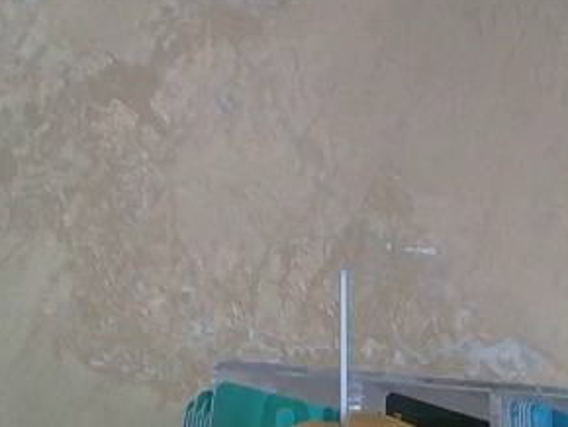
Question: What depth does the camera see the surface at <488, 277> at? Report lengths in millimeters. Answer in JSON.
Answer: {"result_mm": 249}

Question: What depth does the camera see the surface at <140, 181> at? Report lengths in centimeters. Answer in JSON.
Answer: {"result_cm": 29}

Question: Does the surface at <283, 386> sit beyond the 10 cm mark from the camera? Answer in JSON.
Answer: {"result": true}

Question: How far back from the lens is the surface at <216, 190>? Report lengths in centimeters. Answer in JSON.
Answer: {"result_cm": 28}

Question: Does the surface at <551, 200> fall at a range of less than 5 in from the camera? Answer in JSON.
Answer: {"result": false}

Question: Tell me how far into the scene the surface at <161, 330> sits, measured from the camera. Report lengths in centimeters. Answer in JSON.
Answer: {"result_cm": 26}

